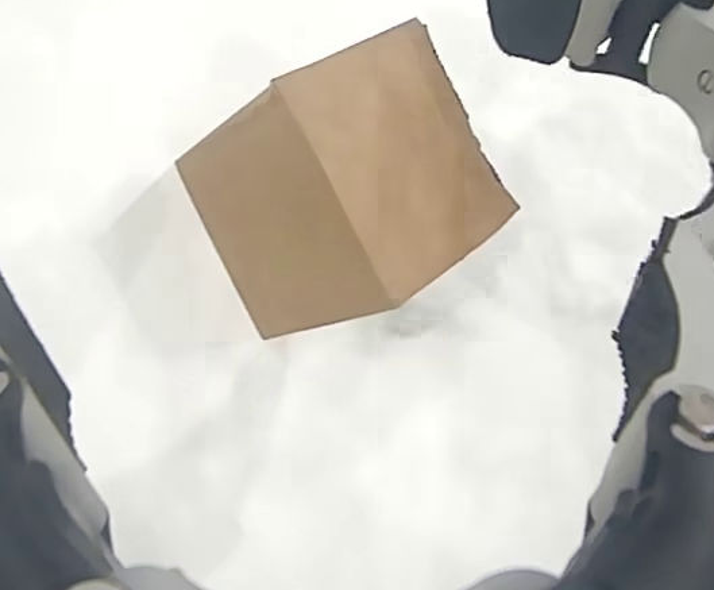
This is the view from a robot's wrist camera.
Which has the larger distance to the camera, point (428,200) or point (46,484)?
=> Point (428,200) is more distant.
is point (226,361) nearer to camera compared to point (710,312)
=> no
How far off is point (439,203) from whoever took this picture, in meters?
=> Somewhere near 0.211m.
